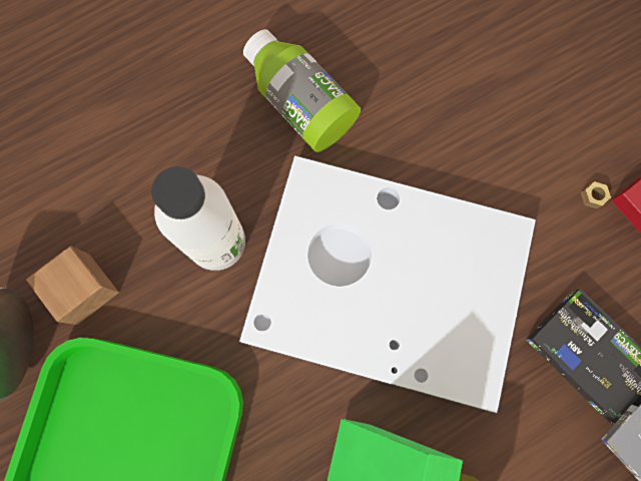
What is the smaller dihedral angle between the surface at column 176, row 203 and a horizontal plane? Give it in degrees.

0

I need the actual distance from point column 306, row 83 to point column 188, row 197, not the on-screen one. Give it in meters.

0.173

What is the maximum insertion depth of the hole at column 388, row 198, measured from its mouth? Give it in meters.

0.020

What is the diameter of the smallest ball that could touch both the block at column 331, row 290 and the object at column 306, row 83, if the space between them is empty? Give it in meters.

0.009

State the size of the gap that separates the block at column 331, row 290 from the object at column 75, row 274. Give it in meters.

0.111

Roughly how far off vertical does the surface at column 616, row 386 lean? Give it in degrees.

90

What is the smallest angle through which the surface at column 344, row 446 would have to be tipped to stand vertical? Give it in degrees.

28

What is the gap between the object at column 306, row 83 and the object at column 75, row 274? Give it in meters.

0.199

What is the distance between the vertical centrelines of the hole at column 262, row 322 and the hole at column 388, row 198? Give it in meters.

0.145

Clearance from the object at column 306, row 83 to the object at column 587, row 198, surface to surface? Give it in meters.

0.206

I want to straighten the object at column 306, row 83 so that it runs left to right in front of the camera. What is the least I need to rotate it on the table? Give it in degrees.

49

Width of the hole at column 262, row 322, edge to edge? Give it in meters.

0.014

